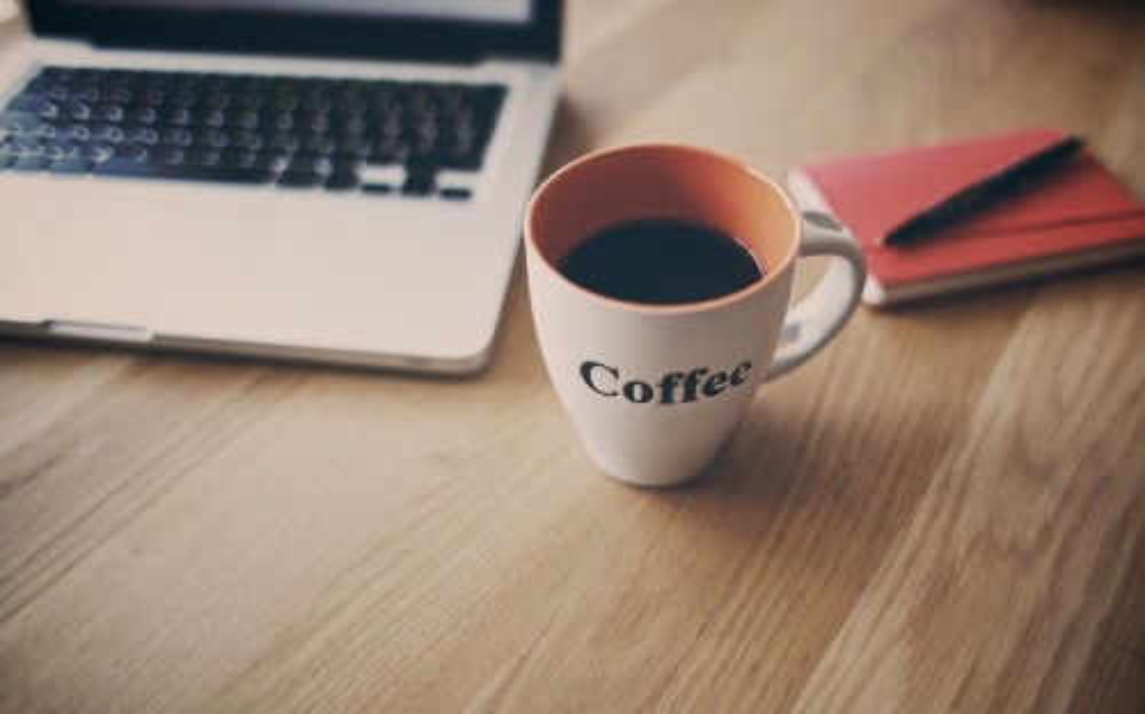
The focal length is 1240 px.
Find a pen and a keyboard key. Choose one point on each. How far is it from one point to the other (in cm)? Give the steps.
Pen: at (985, 191), depth ≈ 55.3 cm
Keyboard key: at (182, 172), depth ≈ 58.0 cm
Offset across the image ≈ 36.8 cm
Depth offset = 58.0 - 55.3 = 2.7 cm
Straight-line distance = √(offset across the image² + depth offset²) = √(36.8² + 2.7²) = 36.9 cm
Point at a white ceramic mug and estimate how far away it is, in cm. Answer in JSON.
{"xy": [676, 348], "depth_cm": 40.6}
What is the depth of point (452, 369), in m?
0.511
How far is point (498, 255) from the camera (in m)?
0.539
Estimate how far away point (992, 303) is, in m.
0.544
